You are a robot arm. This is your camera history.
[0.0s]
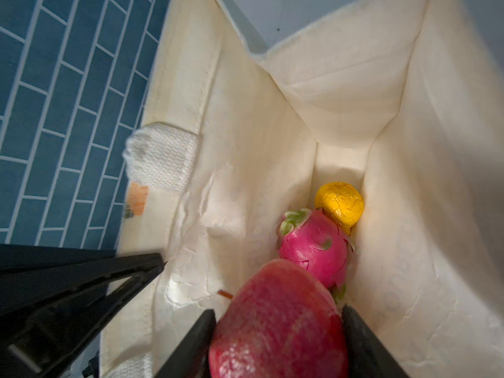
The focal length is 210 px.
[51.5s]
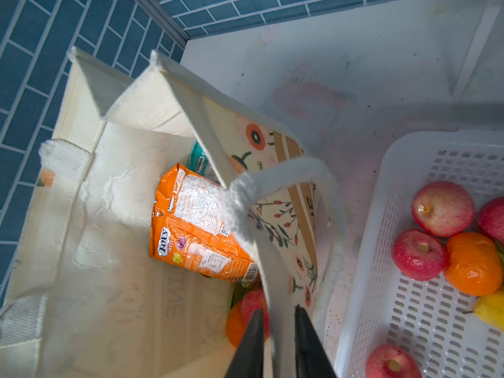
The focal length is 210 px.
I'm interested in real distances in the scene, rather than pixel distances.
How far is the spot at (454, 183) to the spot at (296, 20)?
roughly 45.7 cm

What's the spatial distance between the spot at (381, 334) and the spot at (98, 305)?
roughly 34.2 cm

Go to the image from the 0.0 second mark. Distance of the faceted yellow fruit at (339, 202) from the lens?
roughly 22.9 cm

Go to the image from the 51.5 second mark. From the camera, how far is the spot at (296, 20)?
roughly 49.0 cm

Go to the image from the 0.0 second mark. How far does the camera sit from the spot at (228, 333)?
roughly 7.5 cm

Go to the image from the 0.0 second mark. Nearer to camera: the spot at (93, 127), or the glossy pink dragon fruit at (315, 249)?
the glossy pink dragon fruit at (315, 249)

